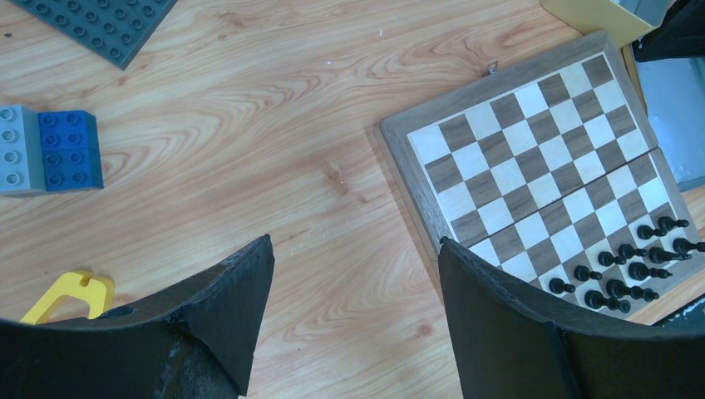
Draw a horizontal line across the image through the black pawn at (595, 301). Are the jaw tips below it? No.
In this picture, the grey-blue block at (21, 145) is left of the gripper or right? The answer is left.
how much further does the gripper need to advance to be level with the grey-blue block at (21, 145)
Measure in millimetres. 117 millimetres more.
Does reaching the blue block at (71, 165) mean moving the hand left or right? I'd say left.
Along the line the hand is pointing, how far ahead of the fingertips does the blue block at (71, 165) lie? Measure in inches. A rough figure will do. It's 5 inches.
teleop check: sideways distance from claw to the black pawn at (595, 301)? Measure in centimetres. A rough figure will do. Around 24 centimetres to the right.
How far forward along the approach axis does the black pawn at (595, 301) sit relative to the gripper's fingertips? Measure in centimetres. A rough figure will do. The black pawn at (595, 301) is 7 centimetres ahead.
